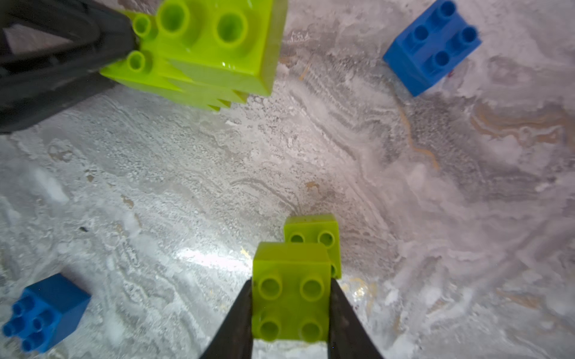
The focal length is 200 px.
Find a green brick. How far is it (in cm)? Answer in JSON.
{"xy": [290, 278], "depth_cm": 8.0}
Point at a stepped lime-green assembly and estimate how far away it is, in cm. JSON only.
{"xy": [204, 57], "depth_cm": 5.8}
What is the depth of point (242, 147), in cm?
13.8
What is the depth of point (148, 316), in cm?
14.9
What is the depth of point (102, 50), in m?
0.09
